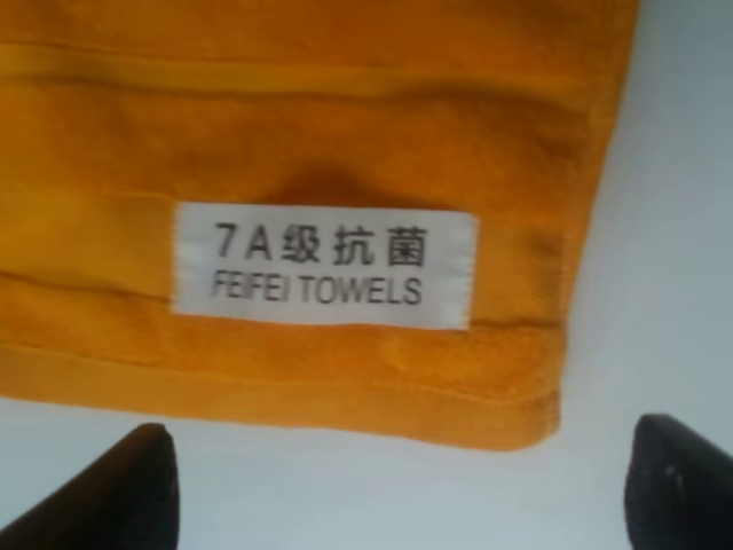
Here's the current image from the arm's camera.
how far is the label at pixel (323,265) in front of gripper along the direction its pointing About 6.1 cm
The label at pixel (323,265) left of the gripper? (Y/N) Y
